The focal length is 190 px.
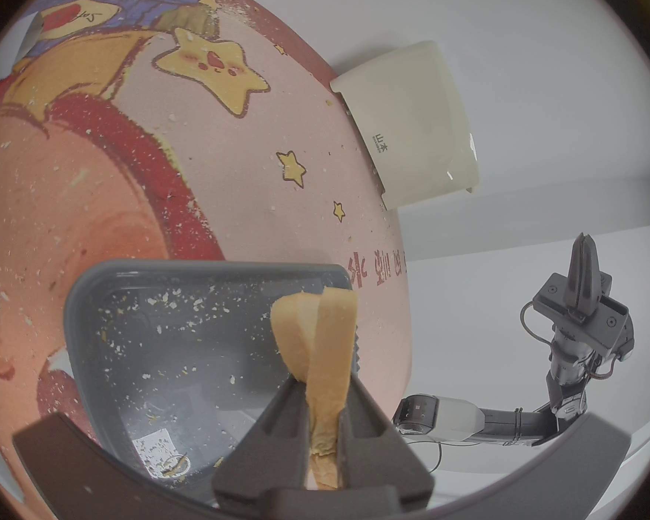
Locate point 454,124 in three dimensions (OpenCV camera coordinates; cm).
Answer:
(17.3, -18.2, 19.6)

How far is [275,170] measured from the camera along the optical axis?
12.0 cm

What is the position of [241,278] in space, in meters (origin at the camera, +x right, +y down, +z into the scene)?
(-0.039, 0.009, 0.086)

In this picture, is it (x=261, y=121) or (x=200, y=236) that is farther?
(x=261, y=121)

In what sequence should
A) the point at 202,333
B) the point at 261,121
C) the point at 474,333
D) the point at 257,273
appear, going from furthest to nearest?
1. the point at 474,333
2. the point at 261,121
3. the point at 257,273
4. the point at 202,333

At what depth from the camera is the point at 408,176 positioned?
26.9cm

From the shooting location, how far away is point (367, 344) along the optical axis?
0.20m

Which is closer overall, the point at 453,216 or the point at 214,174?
the point at 214,174

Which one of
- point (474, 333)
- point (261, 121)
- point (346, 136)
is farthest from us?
point (474, 333)

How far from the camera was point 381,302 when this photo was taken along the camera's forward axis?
0.25 meters

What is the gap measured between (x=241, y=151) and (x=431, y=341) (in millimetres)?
1047

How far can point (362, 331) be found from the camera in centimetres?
19.1

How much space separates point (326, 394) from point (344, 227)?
0.15 meters

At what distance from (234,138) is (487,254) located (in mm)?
999

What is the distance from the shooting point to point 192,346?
0.209ft

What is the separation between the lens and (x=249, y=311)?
8.9 centimetres

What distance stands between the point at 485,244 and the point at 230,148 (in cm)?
98.9

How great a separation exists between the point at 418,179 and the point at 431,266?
697 mm

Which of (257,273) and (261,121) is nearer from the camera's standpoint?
(257,273)

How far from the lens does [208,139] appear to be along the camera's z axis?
0.266ft

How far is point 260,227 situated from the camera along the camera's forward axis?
0.10 m

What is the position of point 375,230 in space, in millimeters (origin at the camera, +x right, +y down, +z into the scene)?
(71, -41, 264)

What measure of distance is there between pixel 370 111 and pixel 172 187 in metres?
0.27
